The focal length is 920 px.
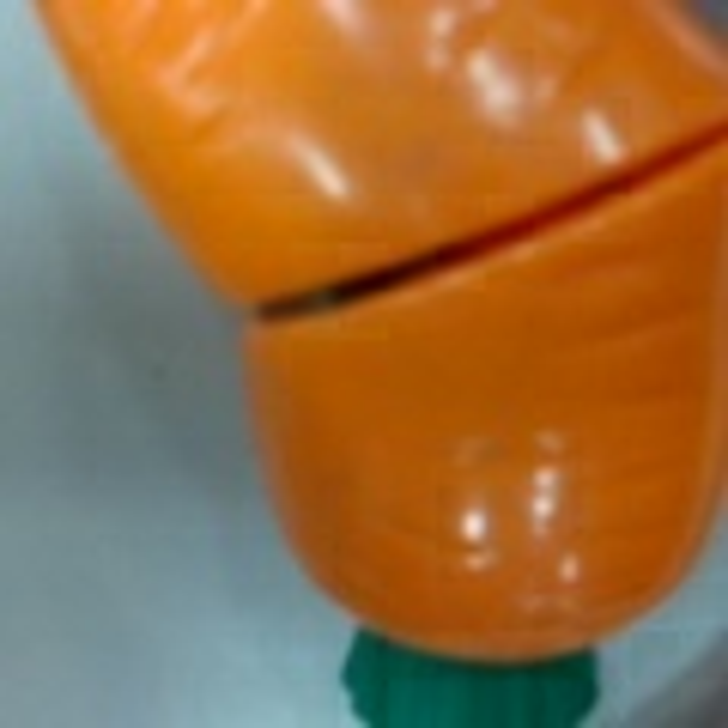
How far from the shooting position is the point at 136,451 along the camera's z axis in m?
0.089

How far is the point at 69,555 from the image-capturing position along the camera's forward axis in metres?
0.093

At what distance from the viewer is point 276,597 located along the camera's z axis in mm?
96

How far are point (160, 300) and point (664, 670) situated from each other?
0.206 ft

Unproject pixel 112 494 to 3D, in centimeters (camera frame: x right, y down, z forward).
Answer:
(-2.8, 1.0, 9.1)

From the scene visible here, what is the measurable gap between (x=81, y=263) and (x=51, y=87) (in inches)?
0.58

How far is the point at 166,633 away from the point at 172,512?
0.014 meters

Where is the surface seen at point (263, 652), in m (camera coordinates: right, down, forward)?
(-0.014, 0.027, 0.097)

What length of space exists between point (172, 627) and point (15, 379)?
0.099 ft

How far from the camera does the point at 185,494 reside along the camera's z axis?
0.299ft

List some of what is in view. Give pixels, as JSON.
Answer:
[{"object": "carrot", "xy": [458, 336]}]

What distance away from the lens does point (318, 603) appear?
0.096 meters

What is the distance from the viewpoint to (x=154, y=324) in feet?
0.278

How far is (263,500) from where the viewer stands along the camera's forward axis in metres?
0.092

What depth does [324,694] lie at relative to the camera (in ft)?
0.320
